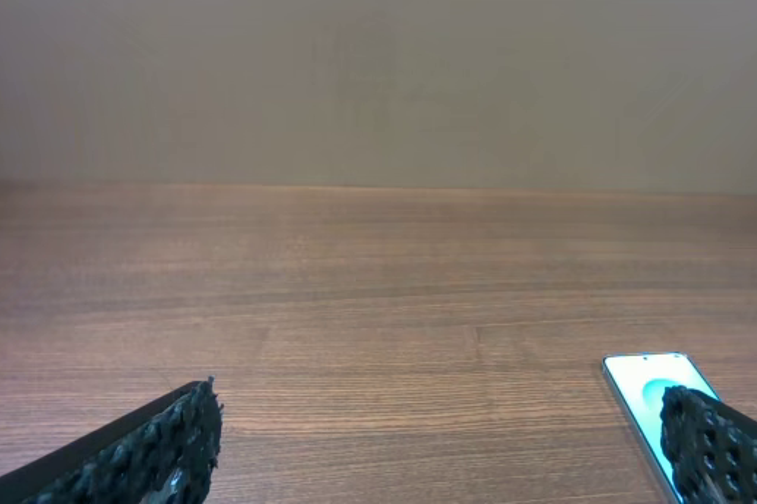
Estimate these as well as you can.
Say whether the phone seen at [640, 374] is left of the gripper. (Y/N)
N.
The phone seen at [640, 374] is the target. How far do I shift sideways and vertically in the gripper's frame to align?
Move 13.9 cm right and 16.7 cm down.
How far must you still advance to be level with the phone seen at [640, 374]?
About 19.7 cm along the axis.
